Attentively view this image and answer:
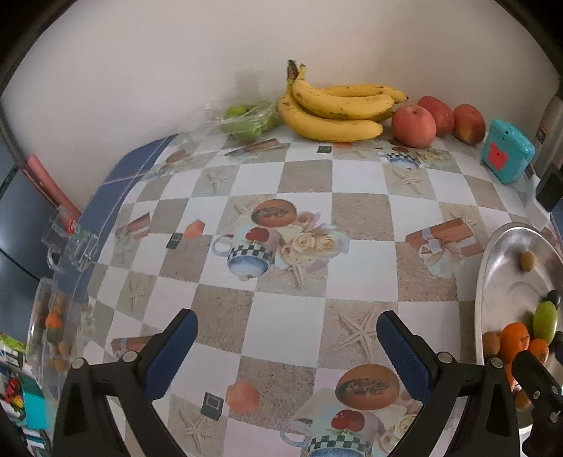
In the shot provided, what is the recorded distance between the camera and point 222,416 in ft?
0.459

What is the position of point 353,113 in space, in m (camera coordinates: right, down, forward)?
(0.097, -0.191, 0.255)

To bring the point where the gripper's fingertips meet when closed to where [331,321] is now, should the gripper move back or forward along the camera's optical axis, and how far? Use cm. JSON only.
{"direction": "forward", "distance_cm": 4.2}

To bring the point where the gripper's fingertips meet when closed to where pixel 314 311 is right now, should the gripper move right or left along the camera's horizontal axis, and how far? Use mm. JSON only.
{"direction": "right", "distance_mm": 25}

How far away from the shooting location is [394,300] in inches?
6.63

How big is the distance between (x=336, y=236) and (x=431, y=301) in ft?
0.373

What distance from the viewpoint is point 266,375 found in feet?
0.515

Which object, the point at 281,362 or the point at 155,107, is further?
the point at 155,107

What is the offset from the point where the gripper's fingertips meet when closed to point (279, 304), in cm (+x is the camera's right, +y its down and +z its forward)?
(-0.5, 1.7, 5.8)

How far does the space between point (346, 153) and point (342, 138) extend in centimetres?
2.7

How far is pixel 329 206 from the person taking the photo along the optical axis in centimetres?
23.2

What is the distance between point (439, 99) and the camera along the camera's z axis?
0.270m

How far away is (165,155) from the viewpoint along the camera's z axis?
39.8 cm

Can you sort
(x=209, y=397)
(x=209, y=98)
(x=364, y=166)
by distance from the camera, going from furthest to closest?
(x=209, y=98) > (x=364, y=166) > (x=209, y=397)

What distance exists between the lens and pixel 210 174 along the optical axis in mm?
303

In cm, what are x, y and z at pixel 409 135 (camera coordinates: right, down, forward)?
(17.9, -16.2, 24.3)

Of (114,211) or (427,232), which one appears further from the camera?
(114,211)

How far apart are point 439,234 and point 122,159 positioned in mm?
783

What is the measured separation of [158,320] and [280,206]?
19.1cm

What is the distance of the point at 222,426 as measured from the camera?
0.442 ft

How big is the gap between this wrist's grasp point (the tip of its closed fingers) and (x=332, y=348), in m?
0.068

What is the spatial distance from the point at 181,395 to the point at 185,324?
13.3cm

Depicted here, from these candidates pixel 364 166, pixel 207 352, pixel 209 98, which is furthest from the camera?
pixel 209 98

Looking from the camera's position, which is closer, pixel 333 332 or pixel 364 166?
pixel 333 332

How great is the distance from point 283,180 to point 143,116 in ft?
1.619

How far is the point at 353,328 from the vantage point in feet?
0.542

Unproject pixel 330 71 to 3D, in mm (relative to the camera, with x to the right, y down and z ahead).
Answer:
(84, -328, 297)
